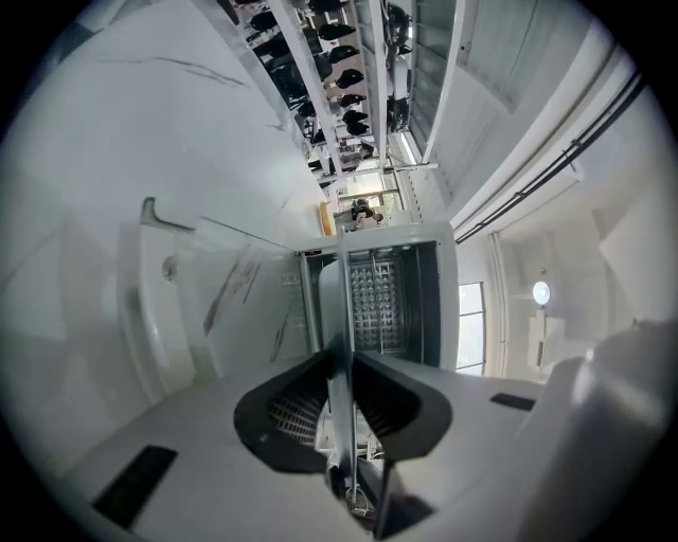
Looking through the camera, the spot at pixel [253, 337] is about 165 millimeters away.
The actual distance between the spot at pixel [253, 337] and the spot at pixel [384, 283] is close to 402 millimeters.
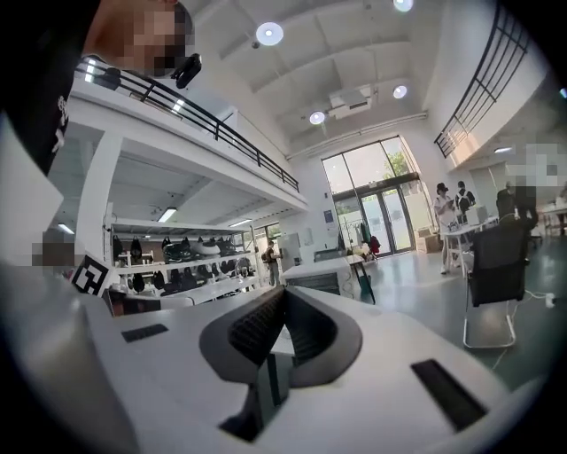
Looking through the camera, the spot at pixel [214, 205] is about 3622 millimeters away.
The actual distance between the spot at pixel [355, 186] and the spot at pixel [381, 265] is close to 2972 millimeters.
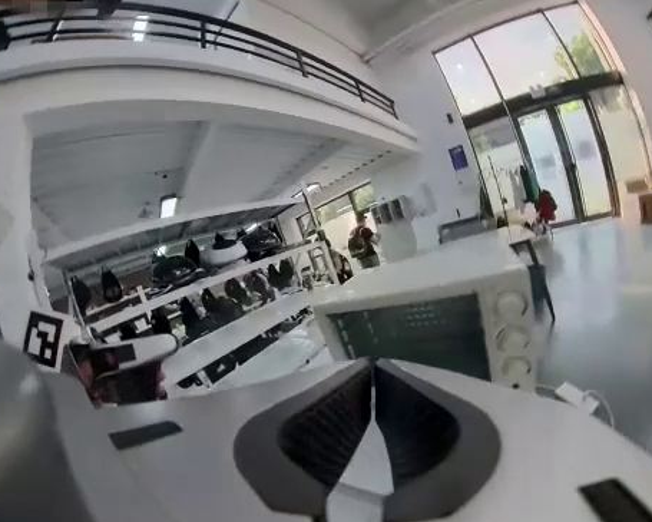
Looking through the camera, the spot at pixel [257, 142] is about 2731 millimeters away.
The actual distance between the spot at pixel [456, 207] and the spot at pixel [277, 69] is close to 3831 millimeters.
